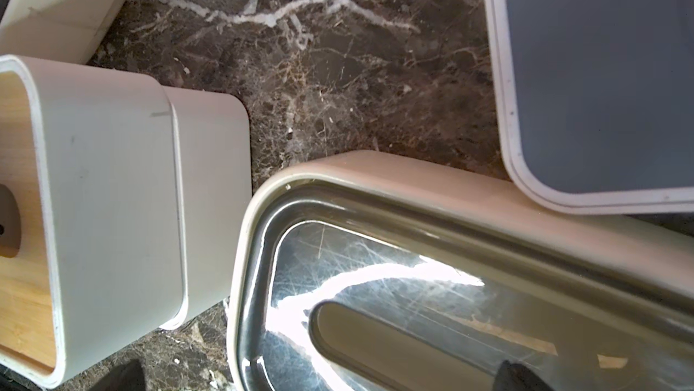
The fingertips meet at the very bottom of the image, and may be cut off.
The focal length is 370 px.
gripper-frame vertical shift to the bamboo-lid tissue box located at (102, 220): Up: 4 mm
the dark-brown-lid box located at (534, 346) forward offset from fingertips along the approach axis: 15 mm
left-right and up-down from the gripper axis to the grey-lid box located at (619, 32): Right: 82 mm, up: 75 mm
end effector approach offset of the bamboo-lid tissue box located at (102, 220): 63 mm
